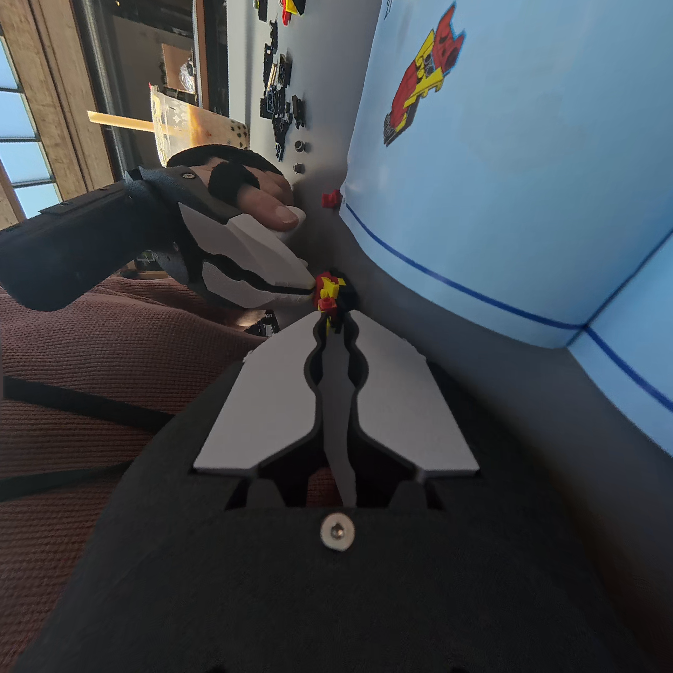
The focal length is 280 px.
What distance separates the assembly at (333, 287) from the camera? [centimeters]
14.0 cm

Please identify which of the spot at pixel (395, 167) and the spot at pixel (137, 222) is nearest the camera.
the spot at pixel (395, 167)

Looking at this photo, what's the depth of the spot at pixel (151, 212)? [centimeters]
18.4 cm

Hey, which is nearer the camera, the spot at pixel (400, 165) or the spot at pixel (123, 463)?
the spot at pixel (400, 165)

